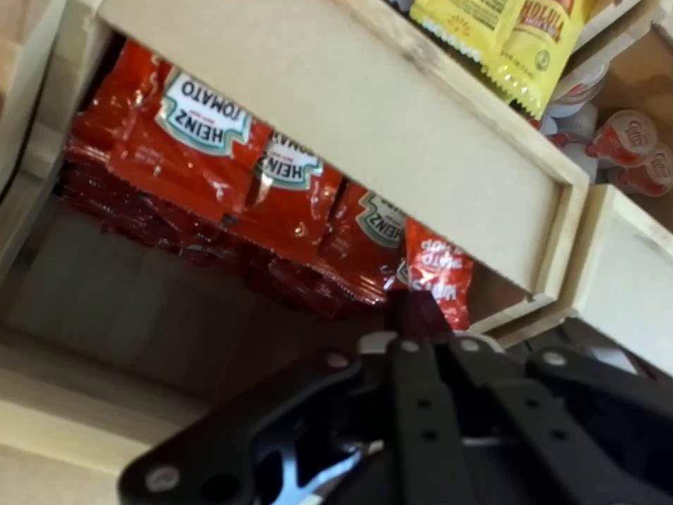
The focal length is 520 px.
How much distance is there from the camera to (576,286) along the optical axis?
173 millimetres

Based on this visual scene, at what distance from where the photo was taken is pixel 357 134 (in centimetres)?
13.6

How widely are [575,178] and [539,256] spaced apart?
3.0 centimetres

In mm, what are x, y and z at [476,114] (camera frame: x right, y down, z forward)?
(42, -41, 156)

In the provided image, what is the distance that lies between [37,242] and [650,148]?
342 millimetres

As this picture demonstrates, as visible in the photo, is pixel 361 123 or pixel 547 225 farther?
pixel 547 225

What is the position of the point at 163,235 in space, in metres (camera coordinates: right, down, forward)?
(-0.073, -0.007, 0.217)

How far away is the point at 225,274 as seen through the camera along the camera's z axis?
0.27m

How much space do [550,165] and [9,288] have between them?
0.726 ft

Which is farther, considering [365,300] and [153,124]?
[365,300]

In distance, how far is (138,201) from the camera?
0.18 metres

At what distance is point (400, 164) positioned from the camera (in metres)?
0.14

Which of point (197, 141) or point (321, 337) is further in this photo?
point (321, 337)

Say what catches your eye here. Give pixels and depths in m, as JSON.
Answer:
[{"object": "ketchup", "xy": [288, 223], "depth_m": 0.157}, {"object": "middle-tier bin", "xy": [386, 124], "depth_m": 0.140}]

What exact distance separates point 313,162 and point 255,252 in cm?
8.4

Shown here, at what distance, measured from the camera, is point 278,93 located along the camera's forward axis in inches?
4.88

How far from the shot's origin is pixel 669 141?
0.33m

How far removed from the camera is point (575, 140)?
0.31 meters
